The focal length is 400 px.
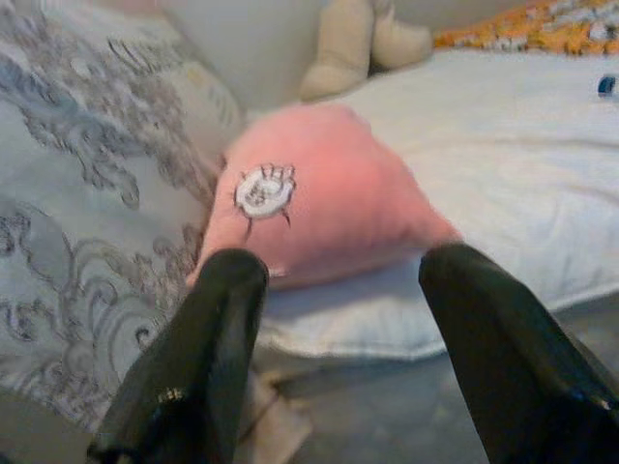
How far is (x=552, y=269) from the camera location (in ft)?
1.446

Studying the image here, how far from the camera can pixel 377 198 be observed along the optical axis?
41.4cm

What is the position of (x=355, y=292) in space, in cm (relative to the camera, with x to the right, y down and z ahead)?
(4.8, 6.5, 45.1)

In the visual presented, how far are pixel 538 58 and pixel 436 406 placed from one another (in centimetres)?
94.9

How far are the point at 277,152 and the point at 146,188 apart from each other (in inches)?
6.10

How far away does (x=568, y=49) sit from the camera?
3.190 ft

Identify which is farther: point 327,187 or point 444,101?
point 444,101

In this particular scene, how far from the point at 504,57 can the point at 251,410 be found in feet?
3.773

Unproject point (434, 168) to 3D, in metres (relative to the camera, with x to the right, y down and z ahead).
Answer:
(0.196, -0.107, 0.638)

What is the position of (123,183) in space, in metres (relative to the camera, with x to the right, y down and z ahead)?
(-0.194, -0.053, 0.407)

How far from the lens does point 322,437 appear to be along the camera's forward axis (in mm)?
470

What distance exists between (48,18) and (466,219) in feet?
1.830

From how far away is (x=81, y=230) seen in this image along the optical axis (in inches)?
12.74

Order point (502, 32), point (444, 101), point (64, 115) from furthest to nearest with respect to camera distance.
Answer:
point (502, 32) > point (444, 101) > point (64, 115)

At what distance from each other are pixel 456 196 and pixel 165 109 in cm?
44.4

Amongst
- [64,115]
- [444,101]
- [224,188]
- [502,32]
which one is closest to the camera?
[64,115]

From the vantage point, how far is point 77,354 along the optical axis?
0.288m

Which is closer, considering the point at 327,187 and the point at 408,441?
the point at 327,187

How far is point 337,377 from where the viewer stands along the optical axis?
0.438 metres

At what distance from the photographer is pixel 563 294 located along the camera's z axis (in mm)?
435

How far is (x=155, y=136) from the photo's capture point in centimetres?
50.9

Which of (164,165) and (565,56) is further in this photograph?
(565,56)

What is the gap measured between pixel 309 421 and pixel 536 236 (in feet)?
1.109
